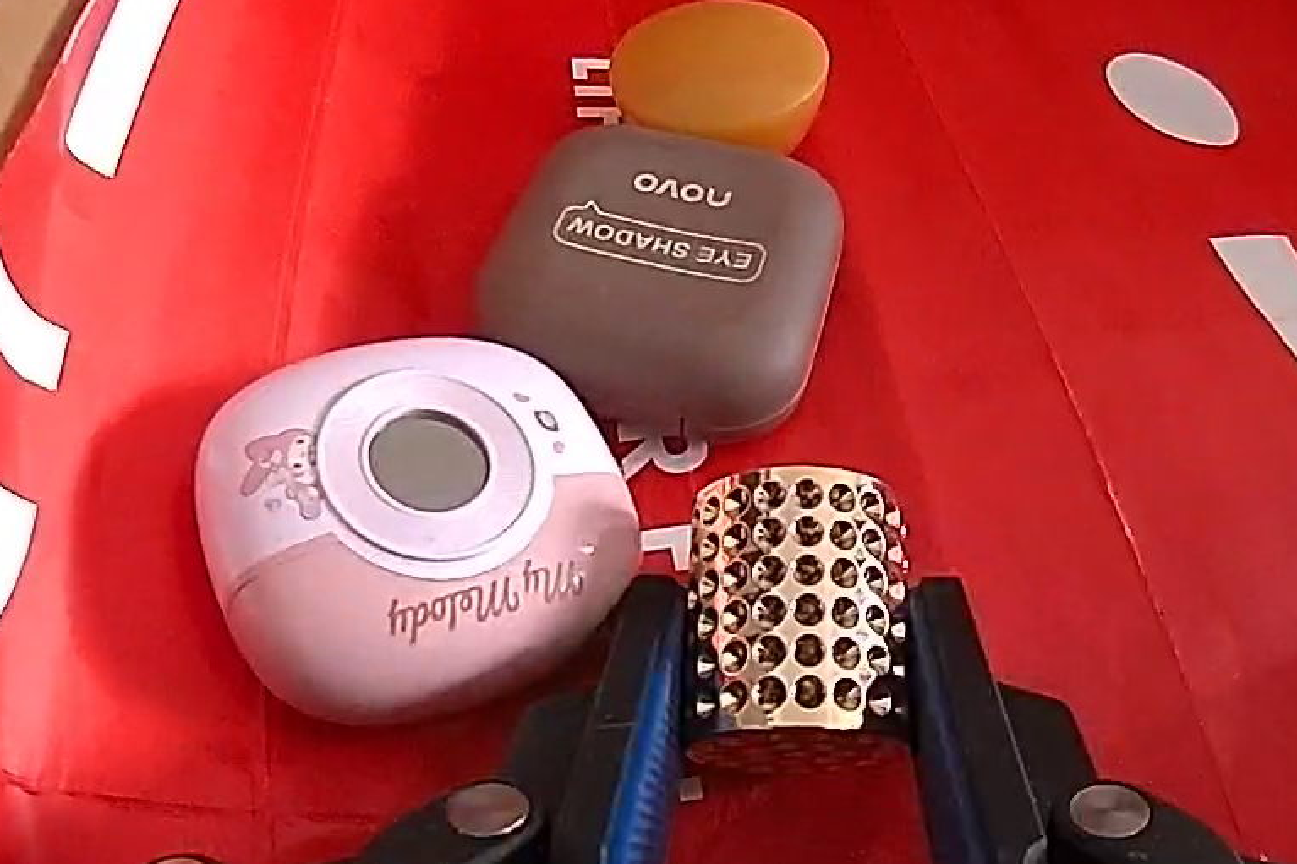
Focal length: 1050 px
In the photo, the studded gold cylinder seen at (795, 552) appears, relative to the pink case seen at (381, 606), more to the right.
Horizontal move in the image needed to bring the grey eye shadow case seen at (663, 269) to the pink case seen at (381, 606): left.
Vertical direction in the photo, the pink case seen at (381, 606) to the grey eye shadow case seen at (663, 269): up.
